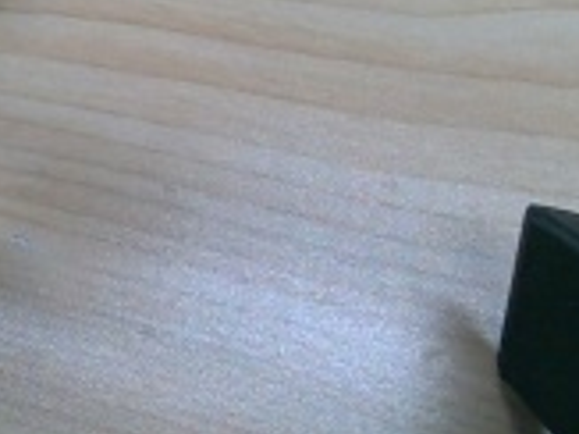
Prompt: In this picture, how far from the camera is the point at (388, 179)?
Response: 11.8 cm

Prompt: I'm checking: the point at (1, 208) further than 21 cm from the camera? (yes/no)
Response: No

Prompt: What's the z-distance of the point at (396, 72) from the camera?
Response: 12.8 cm

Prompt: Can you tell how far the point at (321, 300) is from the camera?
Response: 10.7 cm

